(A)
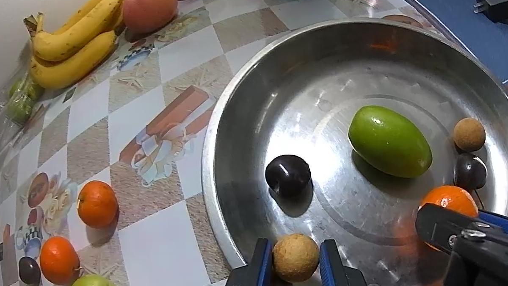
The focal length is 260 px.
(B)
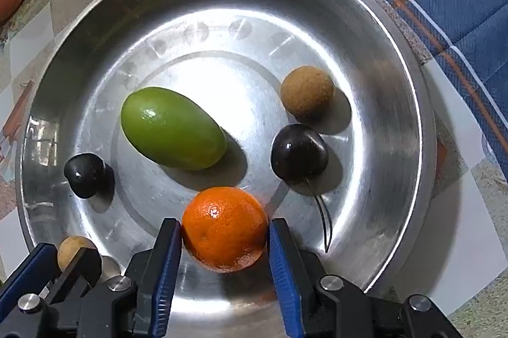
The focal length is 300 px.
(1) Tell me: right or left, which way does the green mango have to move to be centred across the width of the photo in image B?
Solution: right
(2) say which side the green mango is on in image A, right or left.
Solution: right
